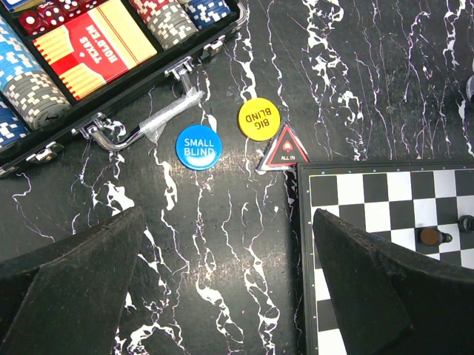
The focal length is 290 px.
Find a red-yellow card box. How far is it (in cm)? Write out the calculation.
Location: (96, 47)
Endpoints: (54, 71), (135, 23)
Apparent size = sqrt((135 - 54)^2 + (71 - 23)^2) = 94 px
Physical size ≈ 9.0 cm
Depth = focal length * physical size / apparent size = 290 * 9.0 / 94 = 27.8 cm
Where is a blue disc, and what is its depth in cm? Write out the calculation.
Location: (198, 143)
Endpoints: (175, 147), (221, 147)
Apparent size = 221 - 175 = 46 px
Physical size ≈ 5.0 cm
Depth = focal length * physical size / apparent size = 290 * 5.0 / 46 = 31.5 cm
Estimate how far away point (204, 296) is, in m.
0.318
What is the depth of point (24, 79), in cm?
24.2
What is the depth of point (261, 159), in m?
0.340
